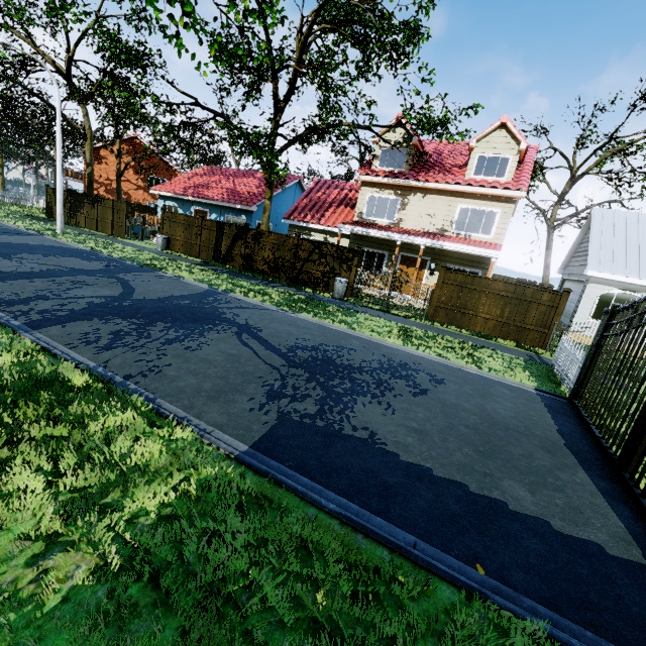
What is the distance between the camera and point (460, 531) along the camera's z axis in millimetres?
3543

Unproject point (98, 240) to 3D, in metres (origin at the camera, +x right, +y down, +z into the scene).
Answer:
(-13.31, -4.87, 19.14)

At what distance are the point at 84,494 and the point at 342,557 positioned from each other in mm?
2476

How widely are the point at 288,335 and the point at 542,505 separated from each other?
6.48 m

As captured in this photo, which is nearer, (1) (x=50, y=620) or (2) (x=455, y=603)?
(1) (x=50, y=620)

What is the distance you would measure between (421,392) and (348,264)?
955cm

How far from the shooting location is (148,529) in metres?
2.83

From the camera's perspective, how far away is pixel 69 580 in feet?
7.61

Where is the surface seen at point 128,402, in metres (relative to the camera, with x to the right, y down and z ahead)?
(-2.73, 1.11, 4.54)

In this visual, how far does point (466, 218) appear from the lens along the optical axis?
1648 cm

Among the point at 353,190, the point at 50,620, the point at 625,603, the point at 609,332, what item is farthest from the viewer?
the point at 353,190

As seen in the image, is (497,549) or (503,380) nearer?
(497,549)

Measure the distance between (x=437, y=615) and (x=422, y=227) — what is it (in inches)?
678

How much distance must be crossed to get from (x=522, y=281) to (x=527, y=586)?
26.9 m

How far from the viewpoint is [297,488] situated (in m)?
3.64

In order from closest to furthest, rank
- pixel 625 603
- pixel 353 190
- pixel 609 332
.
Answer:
pixel 625 603
pixel 609 332
pixel 353 190

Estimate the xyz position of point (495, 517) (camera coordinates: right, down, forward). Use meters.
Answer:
(2.04, 2.30, 3.83)

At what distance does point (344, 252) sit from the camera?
15.5 meters

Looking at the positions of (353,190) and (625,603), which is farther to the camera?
(353,190)

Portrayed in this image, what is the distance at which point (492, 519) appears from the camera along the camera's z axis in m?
3.79

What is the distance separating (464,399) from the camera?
7047 millimetres

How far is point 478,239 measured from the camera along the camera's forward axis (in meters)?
16.3

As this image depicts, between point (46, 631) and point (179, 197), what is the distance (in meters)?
27.5
